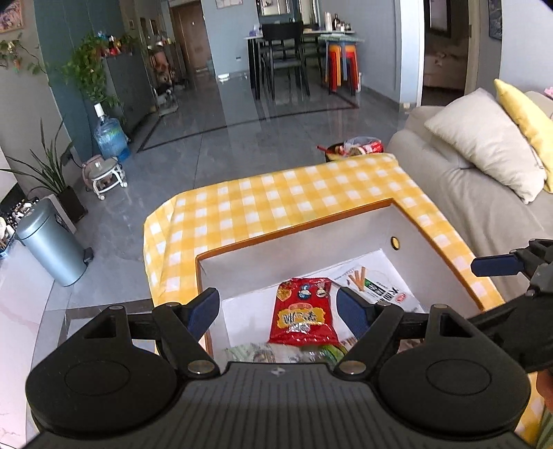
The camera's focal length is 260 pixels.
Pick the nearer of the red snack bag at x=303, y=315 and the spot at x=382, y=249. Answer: The red snack bag at x=303, y=315 is nearer.
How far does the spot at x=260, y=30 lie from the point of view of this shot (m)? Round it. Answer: Somewhere near 2.22 metres.
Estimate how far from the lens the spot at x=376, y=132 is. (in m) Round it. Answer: Somewhere near 1.73 metres.
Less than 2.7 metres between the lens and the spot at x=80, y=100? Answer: Yep.
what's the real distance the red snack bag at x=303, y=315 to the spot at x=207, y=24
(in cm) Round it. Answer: About 473 centimetres apart.
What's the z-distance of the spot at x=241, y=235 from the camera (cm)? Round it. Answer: Somewhere near 50 centimetres.
